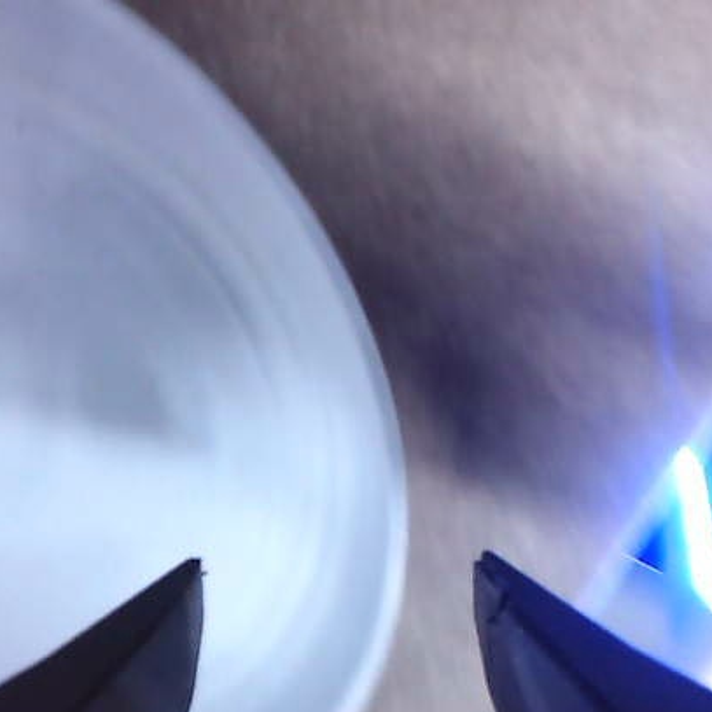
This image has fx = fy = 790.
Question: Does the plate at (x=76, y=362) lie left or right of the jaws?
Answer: Left.

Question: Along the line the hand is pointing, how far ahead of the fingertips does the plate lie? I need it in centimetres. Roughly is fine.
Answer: 6 cm.

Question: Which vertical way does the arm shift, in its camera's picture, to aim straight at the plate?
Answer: Up.

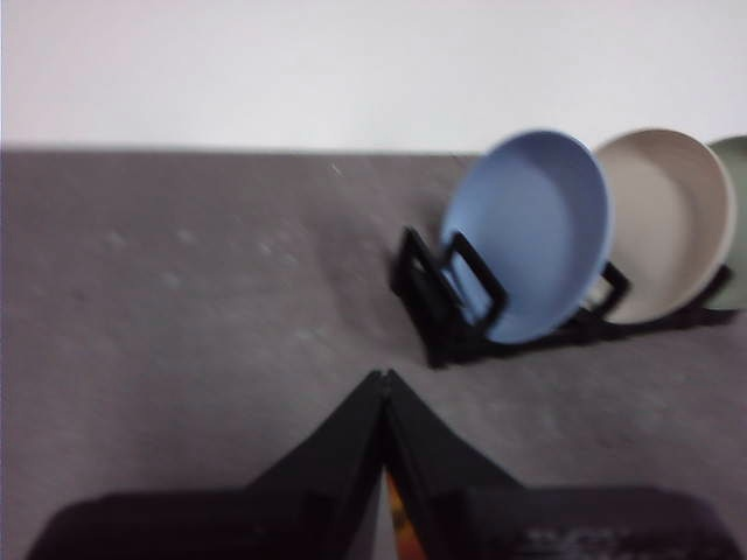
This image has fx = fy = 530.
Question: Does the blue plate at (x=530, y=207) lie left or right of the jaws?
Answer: Right.

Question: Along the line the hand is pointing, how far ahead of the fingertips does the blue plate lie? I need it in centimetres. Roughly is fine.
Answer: 40 cm.

